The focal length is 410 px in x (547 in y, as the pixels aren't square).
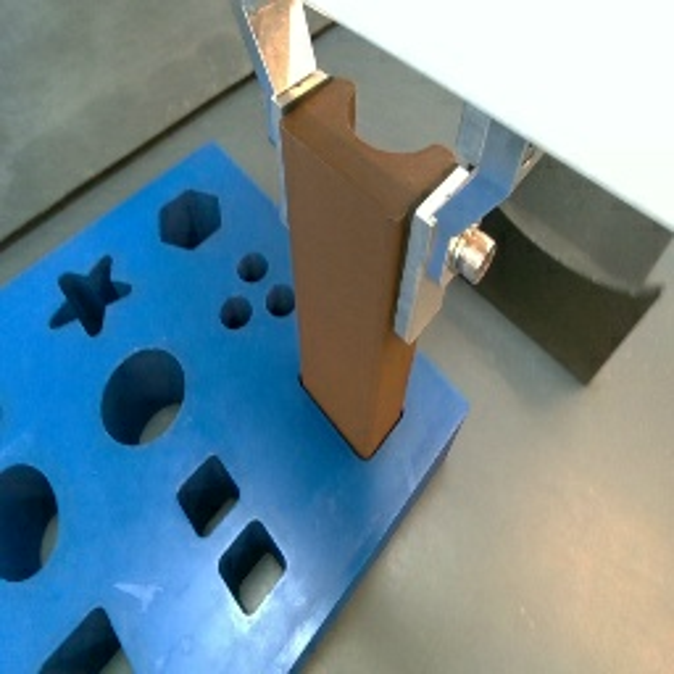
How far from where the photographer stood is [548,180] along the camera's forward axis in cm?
32.2

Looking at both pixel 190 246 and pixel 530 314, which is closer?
pixel 530 314

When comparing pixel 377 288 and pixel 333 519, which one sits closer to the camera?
pixel 377 288

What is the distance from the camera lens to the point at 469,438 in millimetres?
264

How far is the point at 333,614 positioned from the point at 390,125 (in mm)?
333

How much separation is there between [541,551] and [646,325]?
0.166 meters

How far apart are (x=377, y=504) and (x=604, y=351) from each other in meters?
0.164

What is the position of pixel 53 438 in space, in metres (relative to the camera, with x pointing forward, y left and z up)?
(0.208, 0.140, -0.038)

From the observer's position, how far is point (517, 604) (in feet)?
0.731

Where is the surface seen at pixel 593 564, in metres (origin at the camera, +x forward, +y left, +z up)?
(0.231, -0.150, -0.096)

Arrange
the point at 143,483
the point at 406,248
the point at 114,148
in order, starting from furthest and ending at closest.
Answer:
the point at 114,148 > the point at 143,483 > the point at 406,248

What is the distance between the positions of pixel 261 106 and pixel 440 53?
0.369m

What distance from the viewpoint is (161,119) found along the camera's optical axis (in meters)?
0.382

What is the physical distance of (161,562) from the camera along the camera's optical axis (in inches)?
7.20

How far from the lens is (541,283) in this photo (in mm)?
262

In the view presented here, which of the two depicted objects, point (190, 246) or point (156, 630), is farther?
point (190, 246)

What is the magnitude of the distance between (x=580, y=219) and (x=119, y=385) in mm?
335

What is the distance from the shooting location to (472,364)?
28.8cm

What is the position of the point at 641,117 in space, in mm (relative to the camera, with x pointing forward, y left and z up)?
(61, -47, 25)

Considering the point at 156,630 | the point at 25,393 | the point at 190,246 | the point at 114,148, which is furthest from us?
the point at 114,148

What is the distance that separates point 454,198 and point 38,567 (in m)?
0.248

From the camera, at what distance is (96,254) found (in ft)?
0.864

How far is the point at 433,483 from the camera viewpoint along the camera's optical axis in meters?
0.252
